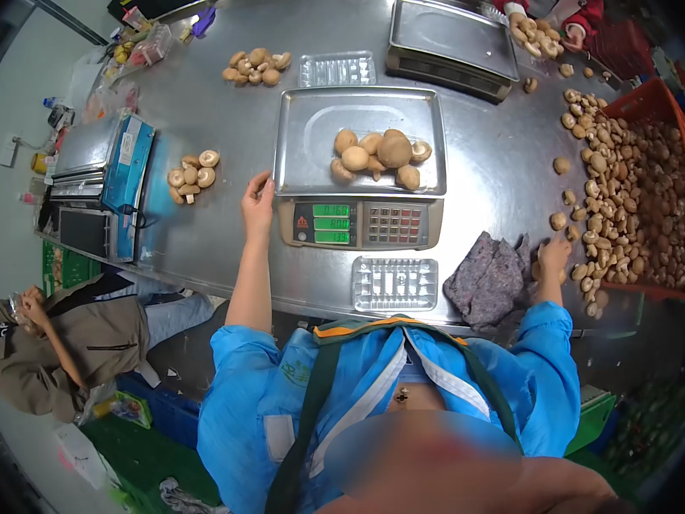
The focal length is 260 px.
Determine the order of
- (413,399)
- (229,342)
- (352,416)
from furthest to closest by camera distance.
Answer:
(229,342), (413,399), (352,416)

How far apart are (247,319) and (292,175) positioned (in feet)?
0.919

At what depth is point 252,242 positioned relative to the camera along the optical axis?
41.6 cm

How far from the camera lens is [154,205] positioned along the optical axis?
651 millimetres

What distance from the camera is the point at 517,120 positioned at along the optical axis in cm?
54.9

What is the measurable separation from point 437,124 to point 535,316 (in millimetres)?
417

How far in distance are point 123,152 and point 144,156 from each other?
9.3 centimetres

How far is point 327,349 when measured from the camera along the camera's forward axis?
0.961 ft

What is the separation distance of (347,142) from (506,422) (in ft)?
1.559

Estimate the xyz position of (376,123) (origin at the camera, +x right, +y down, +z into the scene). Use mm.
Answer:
(69, -266, 475)

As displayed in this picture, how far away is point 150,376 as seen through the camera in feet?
5.180

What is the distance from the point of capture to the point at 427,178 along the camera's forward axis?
18.23 inches

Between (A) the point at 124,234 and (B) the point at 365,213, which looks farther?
(A) the point at 124,234

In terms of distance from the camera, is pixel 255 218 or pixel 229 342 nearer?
pixel 229 342

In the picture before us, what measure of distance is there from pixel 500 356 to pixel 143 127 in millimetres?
997

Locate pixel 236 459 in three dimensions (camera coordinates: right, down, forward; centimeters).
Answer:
(-8.3, 16.4, 15.2)

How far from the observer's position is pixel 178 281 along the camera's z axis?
59.9 cm

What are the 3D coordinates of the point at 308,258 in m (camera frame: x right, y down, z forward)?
(-0.077, 0.003, 0.597)

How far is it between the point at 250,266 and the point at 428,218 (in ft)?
1.162

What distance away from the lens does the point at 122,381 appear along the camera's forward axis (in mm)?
1440

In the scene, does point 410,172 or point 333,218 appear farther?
point 333,218

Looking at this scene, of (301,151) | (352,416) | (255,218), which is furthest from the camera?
(301,151)

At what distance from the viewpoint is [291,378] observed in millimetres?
229
